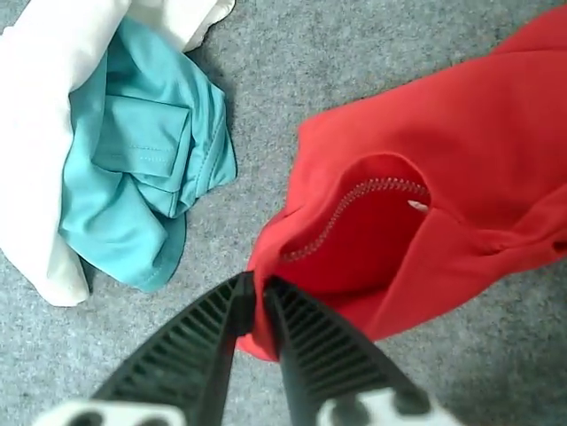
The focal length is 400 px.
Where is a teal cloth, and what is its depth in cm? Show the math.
Location: (152, 146)
Edges: (77, 252), (196, 67)
Size in pixels = sqrt((196 - 77)**2 + (252 - 67)**2) = 220 px
Real size ~ 14.0 cm
Distance = focal length * real size / size in pixels = 400 * 14.0 / 220 = 25.5 cm
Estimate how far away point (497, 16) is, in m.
0.225
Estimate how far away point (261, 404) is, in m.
0.255
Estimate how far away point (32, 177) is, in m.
0.233
